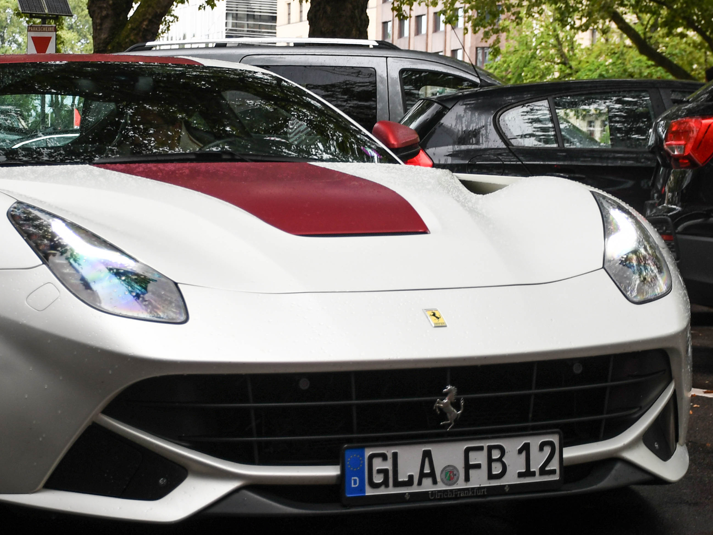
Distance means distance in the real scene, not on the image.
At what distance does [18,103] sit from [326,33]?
1332 centimetres

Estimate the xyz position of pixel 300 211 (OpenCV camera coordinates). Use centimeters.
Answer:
(-15, -15, 418)

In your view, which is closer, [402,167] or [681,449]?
[681,449]

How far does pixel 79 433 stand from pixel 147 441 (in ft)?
0.54

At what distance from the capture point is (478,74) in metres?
12.2

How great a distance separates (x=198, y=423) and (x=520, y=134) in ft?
24.2

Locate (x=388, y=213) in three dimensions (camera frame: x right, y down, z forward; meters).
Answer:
(0.08, -0.14, 4.23)

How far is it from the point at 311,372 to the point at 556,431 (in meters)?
0.66

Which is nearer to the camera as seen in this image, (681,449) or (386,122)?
(681,449)

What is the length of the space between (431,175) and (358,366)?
1418 mm

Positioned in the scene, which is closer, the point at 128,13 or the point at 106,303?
the point at 106,303

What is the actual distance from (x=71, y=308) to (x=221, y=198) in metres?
0.71

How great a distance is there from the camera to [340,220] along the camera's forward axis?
13.6 ft

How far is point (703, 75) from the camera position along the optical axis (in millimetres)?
45177

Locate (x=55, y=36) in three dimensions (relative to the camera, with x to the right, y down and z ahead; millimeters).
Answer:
(-3817, -2932, 19971)

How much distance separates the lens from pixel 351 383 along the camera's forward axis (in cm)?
367

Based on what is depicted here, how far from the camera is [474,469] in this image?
12.4ft

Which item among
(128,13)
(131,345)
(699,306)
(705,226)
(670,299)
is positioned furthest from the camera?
(128,13)

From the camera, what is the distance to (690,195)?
7.78 meters

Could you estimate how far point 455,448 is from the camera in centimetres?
375

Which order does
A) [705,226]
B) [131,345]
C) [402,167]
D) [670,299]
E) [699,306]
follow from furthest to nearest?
[699,306], [705,226], [402,167], [670,299], [131,345]

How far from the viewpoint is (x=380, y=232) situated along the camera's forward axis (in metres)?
4.09

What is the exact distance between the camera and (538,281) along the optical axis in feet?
13.2
